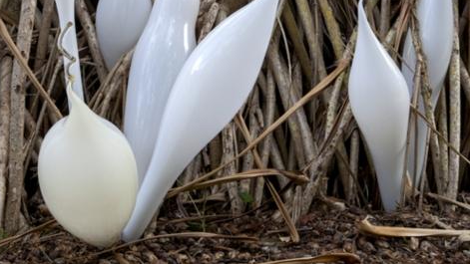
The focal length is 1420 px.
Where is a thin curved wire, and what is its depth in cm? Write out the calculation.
Position in the image: (66, 53)
Edge pixels: (67, 22), (70, 83)
Apparent span = √((70 − 67)² + (83 − 22)²) = 61 px
True span ≈ 14.6 cm
Depth = focal length × true span / apparent span = 1420 × 14.6 / 61 = 339.9 cm
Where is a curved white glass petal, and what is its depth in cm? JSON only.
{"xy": [209, 96], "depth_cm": 347.7}
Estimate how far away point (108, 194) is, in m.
3.324
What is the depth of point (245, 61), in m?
3.494
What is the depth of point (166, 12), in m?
3.741
